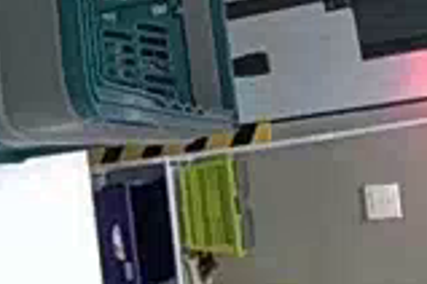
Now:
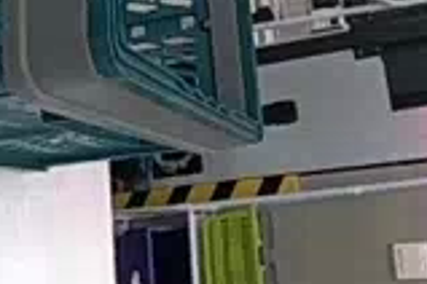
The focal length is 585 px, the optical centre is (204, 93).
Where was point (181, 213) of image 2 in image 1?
[157, 165]
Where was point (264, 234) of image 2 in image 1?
[240, 182]
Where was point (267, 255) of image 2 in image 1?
[243, 203]
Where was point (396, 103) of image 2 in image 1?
[366, 52]
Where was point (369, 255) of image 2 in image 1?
[341, 198]
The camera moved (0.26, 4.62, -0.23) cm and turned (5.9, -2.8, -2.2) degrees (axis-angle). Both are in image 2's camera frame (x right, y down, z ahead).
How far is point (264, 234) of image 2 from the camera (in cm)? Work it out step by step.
In image 1: (240, 182)
Lens distortion: small
Corrected for the turn = (240, 182) rotated by (-5.9, 2.8, 2.2) degrees = (265, 247)
Shift in y = 247 − 234 = 13 px
Pixels from centre = 247 − 93 = 154 px
Depth = (focal length × move down − pixels from centre × move ahead) ÷ shift = (585 × 4.62 − 154 × (-0.23)) ÷ 13 = (2702.7 − (-35.42)) ÷ 13 = 2738.12 ÷ 13 = 210.6 cm
